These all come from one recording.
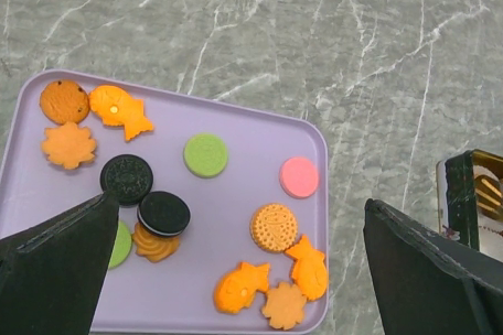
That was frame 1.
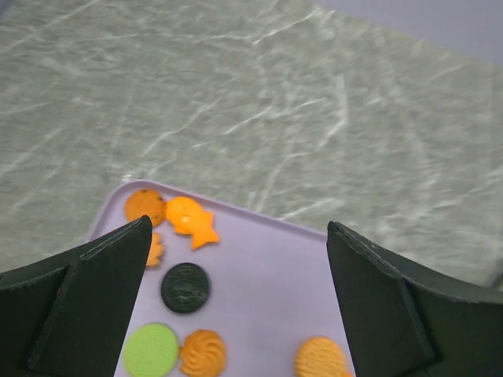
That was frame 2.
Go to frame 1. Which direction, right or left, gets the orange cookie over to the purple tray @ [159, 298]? right
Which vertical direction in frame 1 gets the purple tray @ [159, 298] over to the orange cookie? up
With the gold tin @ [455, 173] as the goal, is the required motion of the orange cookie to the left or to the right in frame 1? right
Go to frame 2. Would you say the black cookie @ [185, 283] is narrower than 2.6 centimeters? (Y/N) N
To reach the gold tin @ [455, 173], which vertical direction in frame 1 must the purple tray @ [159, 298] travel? up
